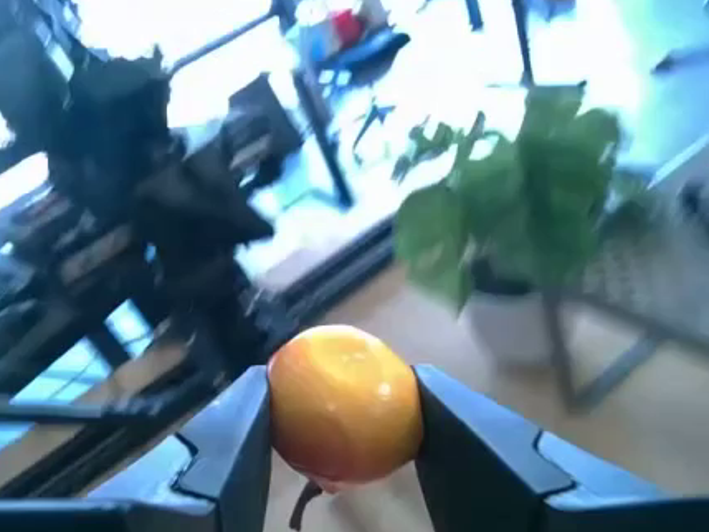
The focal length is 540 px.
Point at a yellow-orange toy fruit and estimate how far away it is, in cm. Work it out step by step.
Pixel: (347, 405)
Endpoints: (327, 326), (360, 484)
Apparent size = sqrt((360 - 327)^2 + (484 - 326)^2) = 161 px
Physical size: about 2.8 cm
Depth = focal length * physical size / apparent size = 540 * 2.8 / 161 = 9.4 cm
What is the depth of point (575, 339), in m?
0.466
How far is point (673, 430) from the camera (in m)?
0.369
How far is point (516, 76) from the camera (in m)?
3.135
